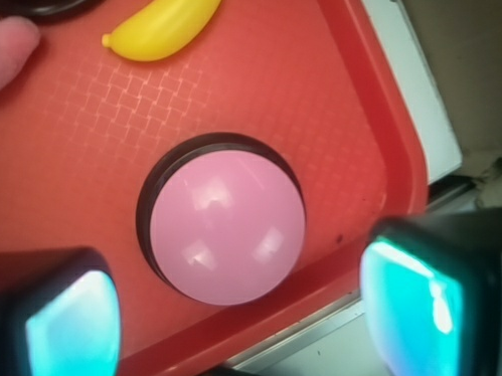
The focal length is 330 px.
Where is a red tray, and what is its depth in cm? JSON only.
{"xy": [44, 164], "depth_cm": 16.6}
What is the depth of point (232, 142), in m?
0.161
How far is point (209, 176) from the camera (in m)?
0.149
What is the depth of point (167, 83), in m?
0.178
